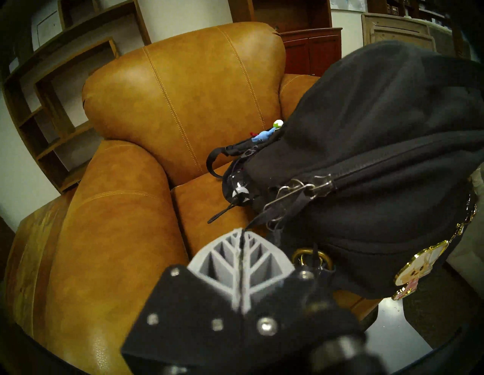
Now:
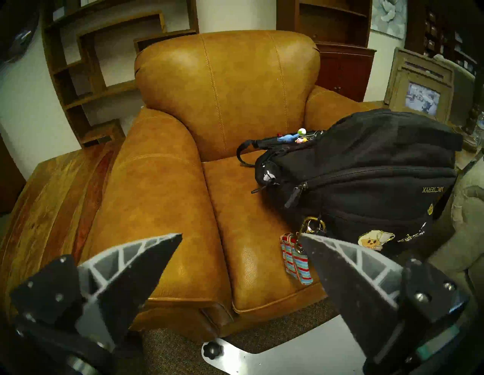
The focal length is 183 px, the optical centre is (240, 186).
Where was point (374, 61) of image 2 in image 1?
[342, 39]
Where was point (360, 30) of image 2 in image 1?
[320, 13]
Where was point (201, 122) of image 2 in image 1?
[162, 142]
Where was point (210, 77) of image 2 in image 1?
[161, 89]
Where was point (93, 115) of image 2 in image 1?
[68, 159]
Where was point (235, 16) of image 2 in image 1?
[189, 26]
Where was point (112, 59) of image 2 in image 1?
[74, 99]
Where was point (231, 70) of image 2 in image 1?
[183, 76]
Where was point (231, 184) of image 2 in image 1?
[207, 208]
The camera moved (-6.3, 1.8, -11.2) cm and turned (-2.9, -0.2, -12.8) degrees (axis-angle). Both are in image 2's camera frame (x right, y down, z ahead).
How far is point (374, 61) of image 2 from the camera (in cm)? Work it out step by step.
Match in image 1: (342, 39)
Lens distortion: too large to triangulate
Depth by eye: about 197.0 cm
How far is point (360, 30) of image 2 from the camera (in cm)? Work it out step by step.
Match in image 1: (320, 13)
Lens distortion: too large to triangulate
Depth by eye: about 145.1 cm
